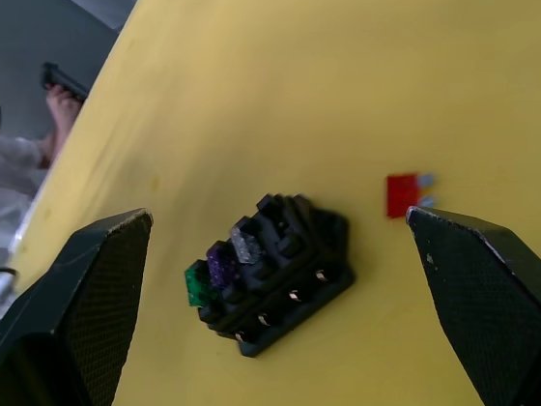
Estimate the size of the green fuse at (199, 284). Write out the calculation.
Actual size ≈ 2.0 cm
Edge pixels: (196, 261), (203, 305)
Apparent size = √((203 - 196)² + (305 - 261)²) = 45 px
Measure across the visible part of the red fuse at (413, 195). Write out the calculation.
Actual size ≈ 1.5 cm
Edge pixels: (386, 195), (430, 195)
Apparent size = 430 - 386 = 44 px
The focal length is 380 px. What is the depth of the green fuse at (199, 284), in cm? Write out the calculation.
Depth = focal length × actual size / apparent size = 380 × 2.0 / 45 = 16.9 cm
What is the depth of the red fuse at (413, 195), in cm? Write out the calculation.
Depth = focal length × actual size / apparent size = 380 × 1.5 / 44 = 13.0 cm
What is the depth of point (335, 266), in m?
0.141
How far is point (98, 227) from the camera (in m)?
0.081
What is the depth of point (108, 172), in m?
0.362
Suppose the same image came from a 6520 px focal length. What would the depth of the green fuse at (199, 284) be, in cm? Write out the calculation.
Depth = focal length × actual size / apparent size = 6520 × 2.0 / 45 = 289.8 cm
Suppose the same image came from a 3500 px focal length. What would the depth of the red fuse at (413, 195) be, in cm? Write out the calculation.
Depth = focal length × actual size / apparent size = 3500 × 1.5 / 44 = 119.3 cm
